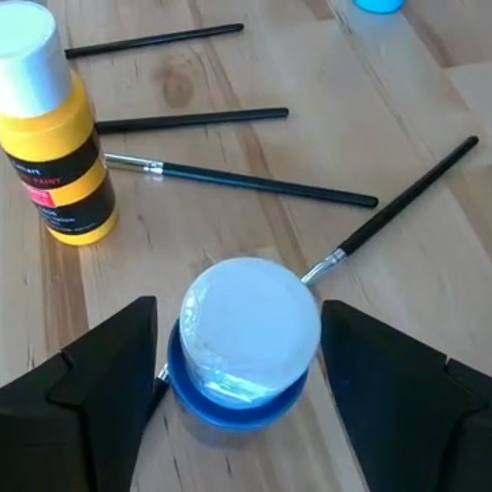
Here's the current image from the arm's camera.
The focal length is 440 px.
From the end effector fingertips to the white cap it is 2.9cm.
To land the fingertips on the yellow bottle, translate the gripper 6.1cm to the left, 4.1cm up and 4.6cm forward.
